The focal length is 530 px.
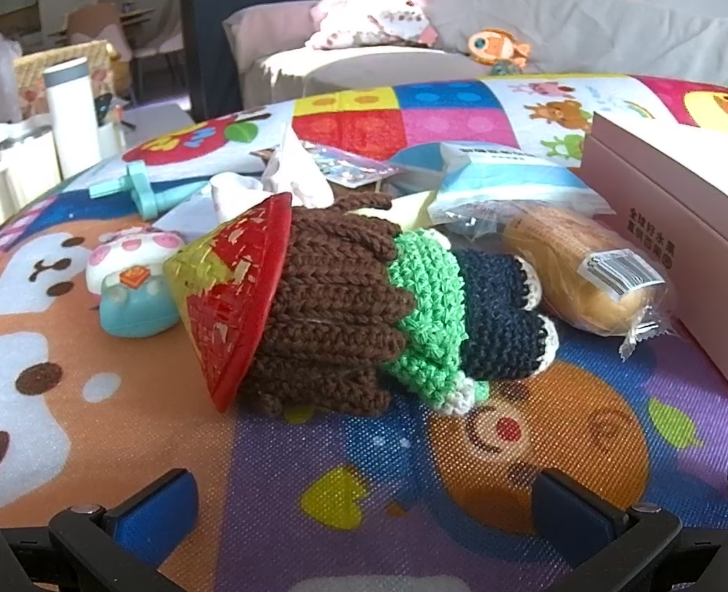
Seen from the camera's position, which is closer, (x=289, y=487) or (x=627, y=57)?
(x=289, y=487)

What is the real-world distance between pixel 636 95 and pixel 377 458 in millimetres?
535

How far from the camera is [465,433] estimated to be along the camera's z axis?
17.2 centimetres

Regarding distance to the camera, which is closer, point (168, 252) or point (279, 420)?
point (279, 420)

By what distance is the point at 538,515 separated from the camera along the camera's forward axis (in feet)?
0.42

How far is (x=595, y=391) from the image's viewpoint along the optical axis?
0.617 feet

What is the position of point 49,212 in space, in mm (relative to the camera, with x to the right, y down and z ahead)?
(-245, -71, 360)

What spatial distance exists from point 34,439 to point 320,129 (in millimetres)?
359

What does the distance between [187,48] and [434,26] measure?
3.981 ft

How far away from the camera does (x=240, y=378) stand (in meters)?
0.15

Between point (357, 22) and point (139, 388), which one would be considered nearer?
point (139, 388)

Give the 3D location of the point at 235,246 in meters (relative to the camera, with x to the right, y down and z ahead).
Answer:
(-0.038, -0.015, 0.154)

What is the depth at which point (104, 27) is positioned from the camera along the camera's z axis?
9.873ft

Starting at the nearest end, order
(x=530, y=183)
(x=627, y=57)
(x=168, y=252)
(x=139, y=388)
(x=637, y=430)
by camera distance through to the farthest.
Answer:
(x=637, y=430) → (x=139, y=388) → (x=168, y=252) → (x=530, y=183) → (x=627, y=57)

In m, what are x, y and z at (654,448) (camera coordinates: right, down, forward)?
(0.103, 0.052, 0.161)

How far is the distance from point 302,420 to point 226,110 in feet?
7.46

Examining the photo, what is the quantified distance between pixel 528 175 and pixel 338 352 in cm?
16.0

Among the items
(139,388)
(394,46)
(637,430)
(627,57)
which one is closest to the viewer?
(637,430)

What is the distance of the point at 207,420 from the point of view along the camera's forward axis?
178 mm

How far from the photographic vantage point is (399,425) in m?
0.17

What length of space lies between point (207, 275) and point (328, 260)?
0.120 feet

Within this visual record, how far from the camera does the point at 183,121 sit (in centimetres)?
113.3

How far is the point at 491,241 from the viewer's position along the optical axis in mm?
229
